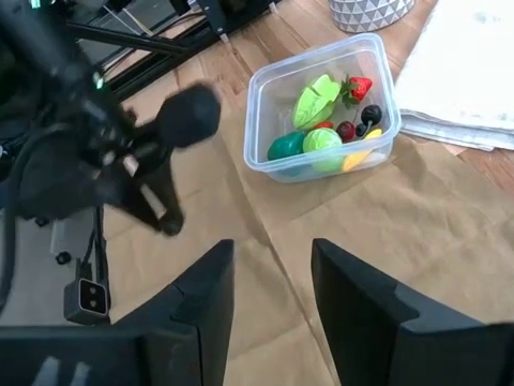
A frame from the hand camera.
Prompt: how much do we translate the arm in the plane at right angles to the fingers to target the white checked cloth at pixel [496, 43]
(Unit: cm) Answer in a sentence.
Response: Correction is 27.8 cm right and 7.9 cm up.

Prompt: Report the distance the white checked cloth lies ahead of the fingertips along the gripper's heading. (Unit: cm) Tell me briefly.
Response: 33.5 cm along the approach axis.

